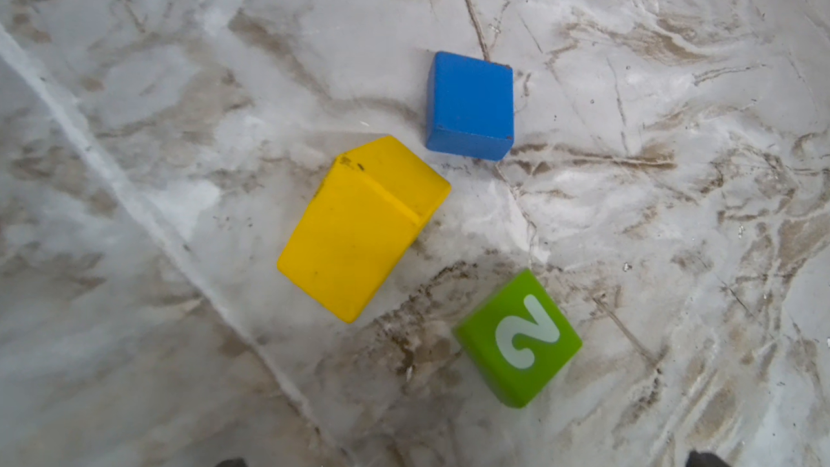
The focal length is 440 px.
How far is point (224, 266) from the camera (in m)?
0.132
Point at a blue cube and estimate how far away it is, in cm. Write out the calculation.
Pixel: (471, 105)
Endpoints: (428, 100), (513, 113)
Size in pixels = sqrt((513 - 428)**2 + (113 - 100)**2) = 86 px
Actual size ~ 3.1 cm
Depth = focal length * actual size / size in pixels = 440 * 3.1 / 86 = 15.9 cm
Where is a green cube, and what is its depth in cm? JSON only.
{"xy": [520, 337], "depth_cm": 13.7}
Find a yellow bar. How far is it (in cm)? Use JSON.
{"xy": [360, 229], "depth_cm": 12.6}
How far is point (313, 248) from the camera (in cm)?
13.1
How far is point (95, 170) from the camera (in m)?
0.129
